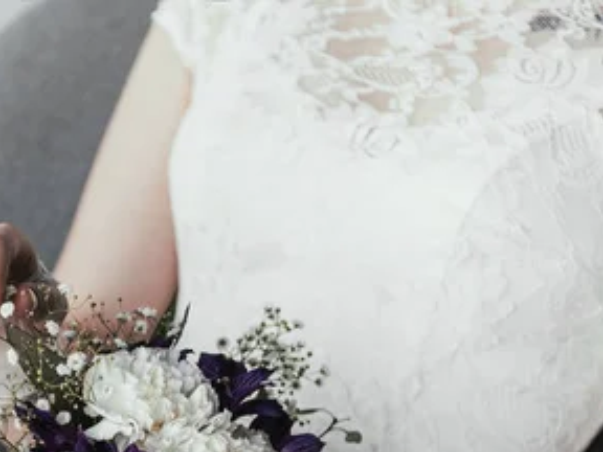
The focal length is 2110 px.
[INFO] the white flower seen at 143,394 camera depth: 107 cm
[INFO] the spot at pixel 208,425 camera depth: 107 cm
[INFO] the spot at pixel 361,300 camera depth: 131 cm
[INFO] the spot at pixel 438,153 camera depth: 127 cm
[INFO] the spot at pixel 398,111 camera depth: 130 cm
